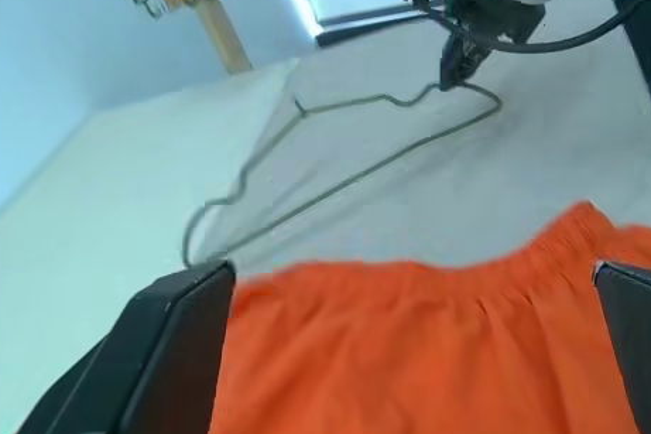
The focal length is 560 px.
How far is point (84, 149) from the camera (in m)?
0.79
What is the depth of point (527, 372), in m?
0.27
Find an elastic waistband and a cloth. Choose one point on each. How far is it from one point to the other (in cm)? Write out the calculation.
Elastic waistband: pixel (581, 232), depth ~ 32.3 cm
Cloth: pixel (411, 412), depth ~ 28.3 cm
Offset in the image plane ~ 13.8 cm
Depth offset = 32.3 - 28.3 = 4.0 cm
Distance = sqrt(offset in the image plane**2 + depth offset**2) = sqrt(13.8**2 + 4.0**2) = 14.4 cm
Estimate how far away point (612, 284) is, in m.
0.10
